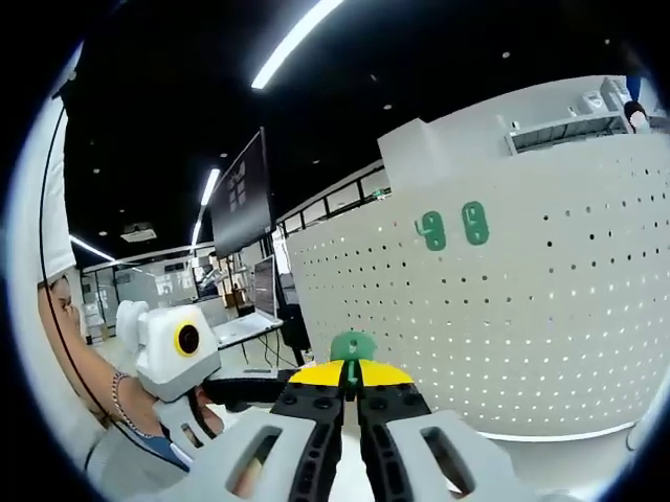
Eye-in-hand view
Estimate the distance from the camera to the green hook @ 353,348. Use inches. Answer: 4.9
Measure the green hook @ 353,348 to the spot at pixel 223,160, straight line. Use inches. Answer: 129.5
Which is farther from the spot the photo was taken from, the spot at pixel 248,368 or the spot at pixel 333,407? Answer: spot at pixel 248,368
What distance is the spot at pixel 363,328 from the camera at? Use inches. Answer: 14.0
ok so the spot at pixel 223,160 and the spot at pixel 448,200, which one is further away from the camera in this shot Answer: spot at pixel 223,160
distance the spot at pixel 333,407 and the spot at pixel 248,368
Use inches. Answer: 6.2
